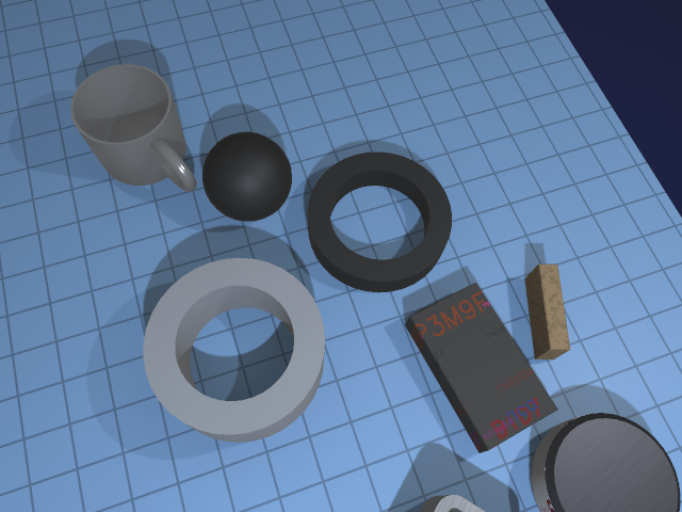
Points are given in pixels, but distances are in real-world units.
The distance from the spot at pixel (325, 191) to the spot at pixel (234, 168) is 7.6 cm.
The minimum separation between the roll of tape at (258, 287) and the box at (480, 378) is 6.2 cm.
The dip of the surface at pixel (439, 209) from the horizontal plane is 0°.
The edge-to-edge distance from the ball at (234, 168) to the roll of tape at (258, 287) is 3.9 cm.
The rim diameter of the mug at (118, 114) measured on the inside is 6.8 cm.
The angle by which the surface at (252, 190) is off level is 49°.
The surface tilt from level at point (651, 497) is 0°.
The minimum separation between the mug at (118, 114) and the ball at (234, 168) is 0.5 cm.
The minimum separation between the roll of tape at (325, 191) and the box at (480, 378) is 2.5 cm.
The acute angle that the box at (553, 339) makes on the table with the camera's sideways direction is 90°.
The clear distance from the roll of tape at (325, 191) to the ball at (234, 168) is 1.6 cm.
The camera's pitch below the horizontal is 67°.
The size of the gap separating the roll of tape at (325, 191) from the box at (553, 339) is 6.6 cm.
